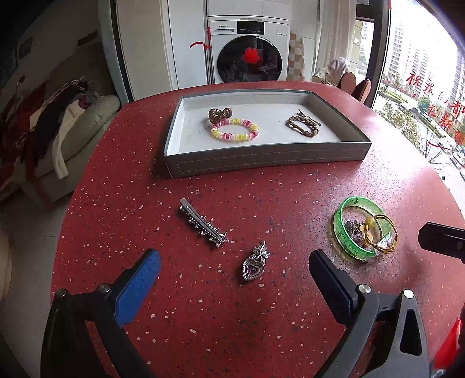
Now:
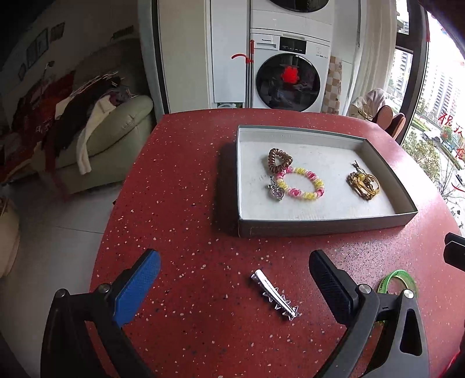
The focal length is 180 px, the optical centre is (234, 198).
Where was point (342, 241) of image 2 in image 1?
[279, 172]
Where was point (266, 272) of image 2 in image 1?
[195, 203]
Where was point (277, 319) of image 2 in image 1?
[205, 247]
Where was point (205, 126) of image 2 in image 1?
[158, 106]
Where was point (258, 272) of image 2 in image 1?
[182, 200]
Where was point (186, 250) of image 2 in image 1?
[129, 197]
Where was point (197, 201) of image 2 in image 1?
[142, 160]
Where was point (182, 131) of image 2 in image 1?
[138, 114]
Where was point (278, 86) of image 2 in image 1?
[242, 70]
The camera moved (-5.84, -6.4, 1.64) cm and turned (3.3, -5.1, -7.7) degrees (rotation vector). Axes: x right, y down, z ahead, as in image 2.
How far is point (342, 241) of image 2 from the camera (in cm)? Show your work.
In image 1: (279, 172)
Lens distortion: too large to triangulate
Depth ≈ 19.1 cm
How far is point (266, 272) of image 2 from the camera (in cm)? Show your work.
In image 1: (195, 203)
Lens distortion: too large to triangulate
Depth ≈ 17.2 cm
